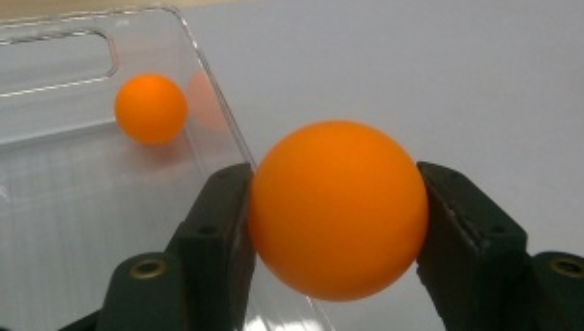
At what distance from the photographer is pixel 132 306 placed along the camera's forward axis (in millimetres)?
60

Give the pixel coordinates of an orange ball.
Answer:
[338, 208]

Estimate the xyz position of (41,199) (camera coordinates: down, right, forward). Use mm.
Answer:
(19, -137, 228)

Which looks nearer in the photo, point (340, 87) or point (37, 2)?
point (340, 87)

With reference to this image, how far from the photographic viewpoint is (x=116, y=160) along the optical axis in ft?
0.819

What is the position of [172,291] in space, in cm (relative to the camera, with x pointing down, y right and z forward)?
(1.9, -1.8, 6.4)

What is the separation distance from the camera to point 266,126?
0.283 meters

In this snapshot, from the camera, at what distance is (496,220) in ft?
0.213

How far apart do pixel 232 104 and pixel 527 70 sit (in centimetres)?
26.4

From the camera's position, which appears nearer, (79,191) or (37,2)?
(79,191)

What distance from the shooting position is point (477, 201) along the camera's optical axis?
71mm

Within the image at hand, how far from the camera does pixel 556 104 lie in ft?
1.129

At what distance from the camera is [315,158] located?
73mm

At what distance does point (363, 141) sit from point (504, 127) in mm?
284

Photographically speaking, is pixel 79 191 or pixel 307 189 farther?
pixel 79 191

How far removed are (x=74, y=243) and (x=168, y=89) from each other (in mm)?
96

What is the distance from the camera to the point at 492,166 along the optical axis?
0.293 m

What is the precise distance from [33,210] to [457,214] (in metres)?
0.228
